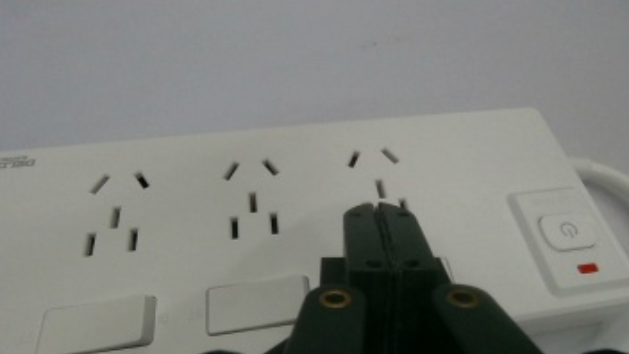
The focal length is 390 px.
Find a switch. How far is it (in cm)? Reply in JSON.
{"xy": [108, 326], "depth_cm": 10.5}
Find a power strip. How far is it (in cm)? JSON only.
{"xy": [142, 245], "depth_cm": 12.0}
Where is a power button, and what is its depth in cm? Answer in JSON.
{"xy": [569, 229], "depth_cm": 12.9}
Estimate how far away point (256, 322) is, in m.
0.109
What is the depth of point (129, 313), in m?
0.107
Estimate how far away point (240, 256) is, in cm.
12.0
